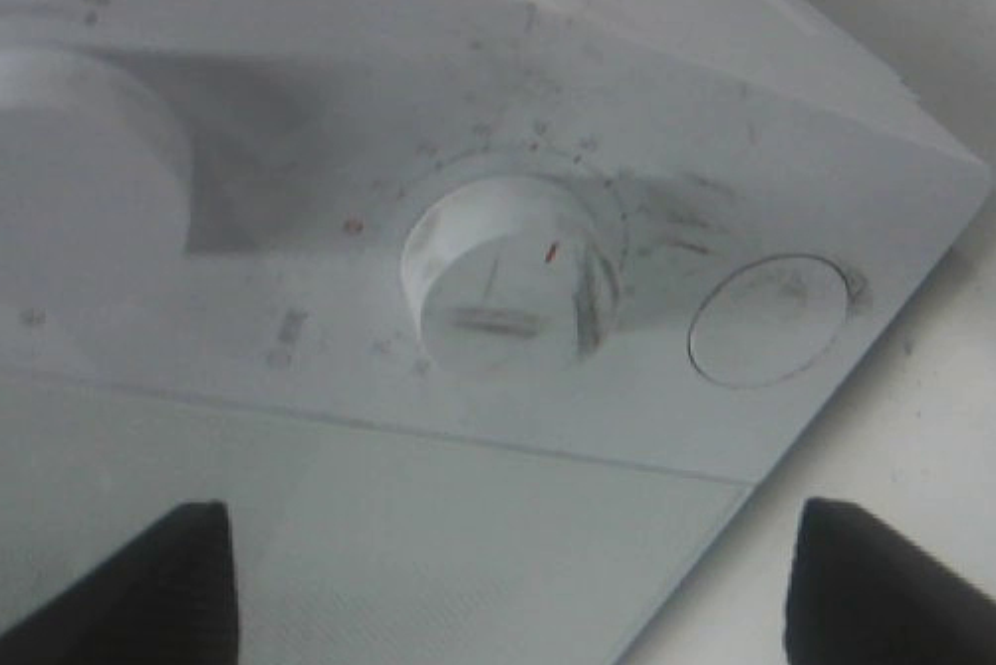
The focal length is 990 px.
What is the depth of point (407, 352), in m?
0.19
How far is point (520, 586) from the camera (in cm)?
24.5
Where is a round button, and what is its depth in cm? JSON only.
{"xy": [46, 167], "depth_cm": 13.3}
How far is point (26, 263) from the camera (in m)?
0.14
